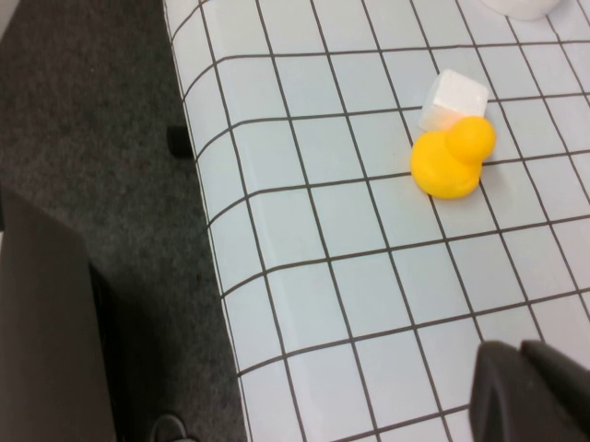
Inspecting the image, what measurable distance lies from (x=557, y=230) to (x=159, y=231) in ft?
2.431

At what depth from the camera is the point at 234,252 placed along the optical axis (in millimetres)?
353

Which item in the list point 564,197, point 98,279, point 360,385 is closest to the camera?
point 360,385

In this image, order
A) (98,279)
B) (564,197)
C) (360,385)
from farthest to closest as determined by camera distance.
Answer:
1. (98,279)
2. (564,197)
3. (360,385)

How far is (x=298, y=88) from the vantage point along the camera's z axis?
0.393 m

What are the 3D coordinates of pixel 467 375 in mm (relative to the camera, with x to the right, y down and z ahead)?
(109, 90, 341)

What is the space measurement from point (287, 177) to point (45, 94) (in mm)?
857

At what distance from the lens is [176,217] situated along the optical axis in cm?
102.1

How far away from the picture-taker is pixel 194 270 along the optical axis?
0.992 m

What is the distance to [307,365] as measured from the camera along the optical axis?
1.057 feet

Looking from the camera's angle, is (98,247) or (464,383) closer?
(464,383)

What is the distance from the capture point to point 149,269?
975mm

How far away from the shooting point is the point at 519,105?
430 mm

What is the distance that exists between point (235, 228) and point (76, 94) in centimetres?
84.4

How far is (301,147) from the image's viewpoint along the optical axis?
376mm

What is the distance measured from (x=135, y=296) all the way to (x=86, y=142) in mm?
313

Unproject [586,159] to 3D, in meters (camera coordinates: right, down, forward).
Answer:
(0.225, -0.051, 0.424)

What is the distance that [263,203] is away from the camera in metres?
0.356

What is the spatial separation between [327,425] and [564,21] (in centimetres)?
39.1

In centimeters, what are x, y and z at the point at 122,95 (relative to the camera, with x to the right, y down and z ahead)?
(-32.2, -25.8, 109.1)

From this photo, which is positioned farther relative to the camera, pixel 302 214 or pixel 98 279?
pixel 98 279

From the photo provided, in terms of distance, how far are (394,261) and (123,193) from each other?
75.8cm

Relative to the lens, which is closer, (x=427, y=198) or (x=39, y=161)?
(x=427, y=198)
